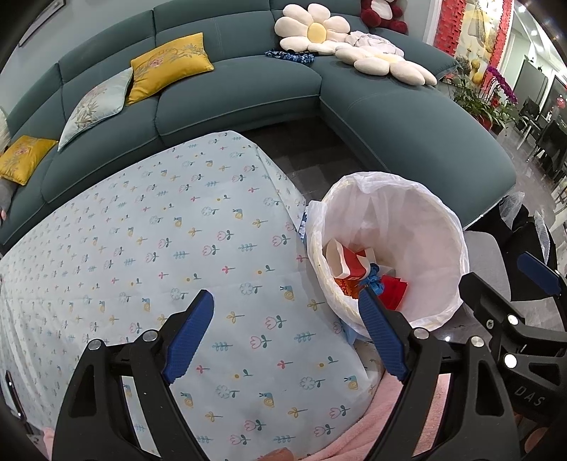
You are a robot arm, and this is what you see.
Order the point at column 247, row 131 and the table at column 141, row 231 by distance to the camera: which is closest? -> table at column 141, row 231
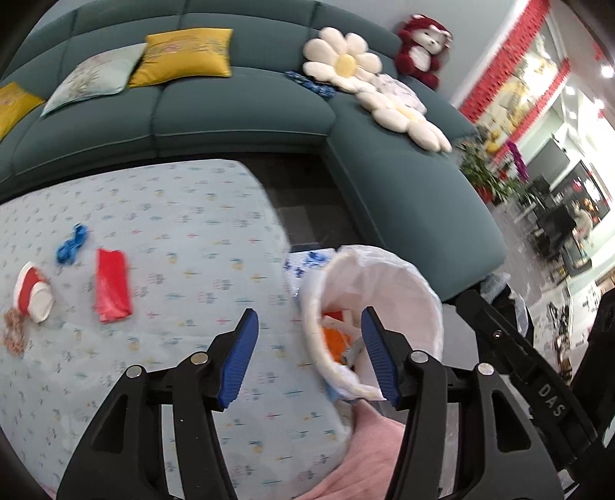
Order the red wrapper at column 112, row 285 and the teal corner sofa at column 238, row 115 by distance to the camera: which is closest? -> red wrapper
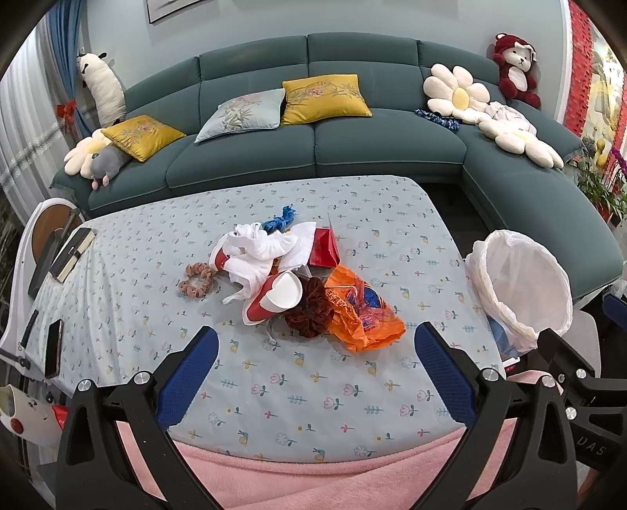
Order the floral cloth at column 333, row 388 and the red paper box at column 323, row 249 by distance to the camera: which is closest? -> floral cloth
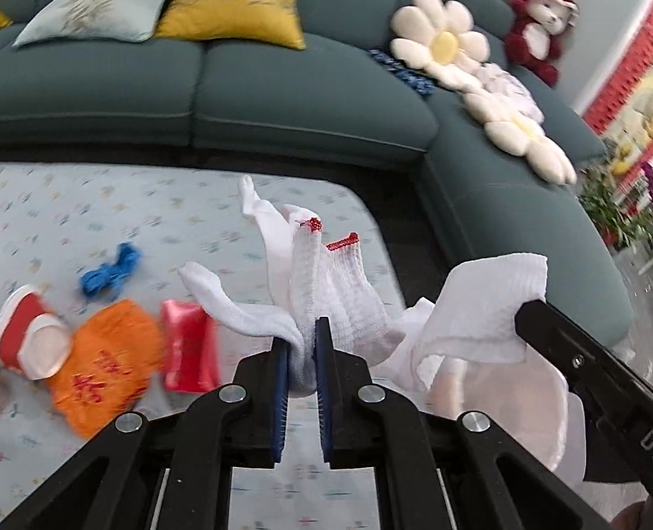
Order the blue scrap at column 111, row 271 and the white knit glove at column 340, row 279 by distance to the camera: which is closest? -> white knit glove
